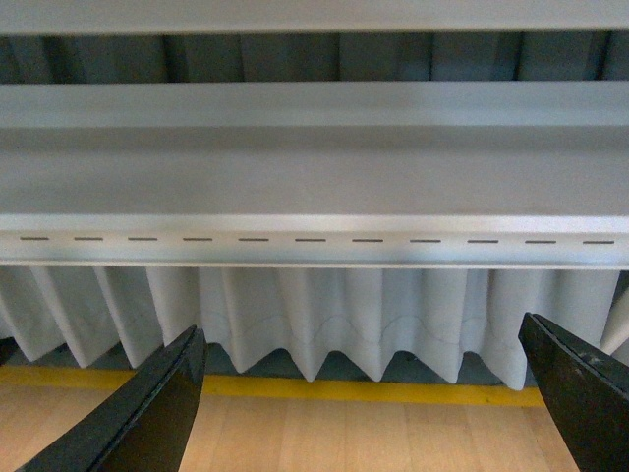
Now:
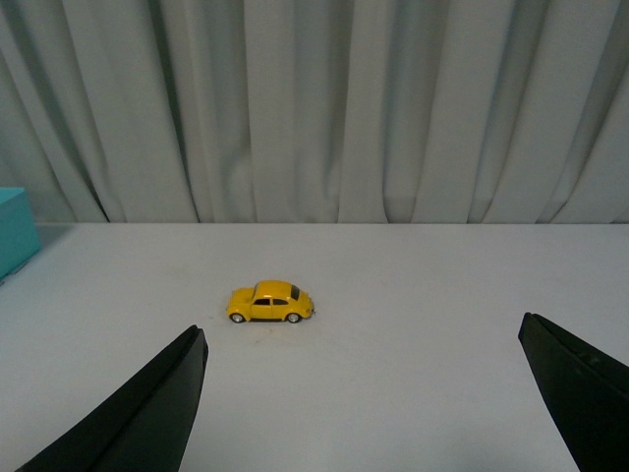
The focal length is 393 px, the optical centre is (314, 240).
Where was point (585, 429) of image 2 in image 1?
on the gripper
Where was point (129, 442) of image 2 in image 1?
on the gripper
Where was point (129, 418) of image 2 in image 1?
on the gripper
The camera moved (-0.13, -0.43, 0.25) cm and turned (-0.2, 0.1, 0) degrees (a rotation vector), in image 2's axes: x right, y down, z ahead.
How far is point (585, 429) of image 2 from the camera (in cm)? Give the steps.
Same point in image 1: it moves with the camera, so can't triangulate
Depth by eye: about 7.9 cm
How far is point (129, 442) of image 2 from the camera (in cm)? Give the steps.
Same point in image 1: it moves with the camera, so can't triangulate
Depth by eye: about 6.7 cm
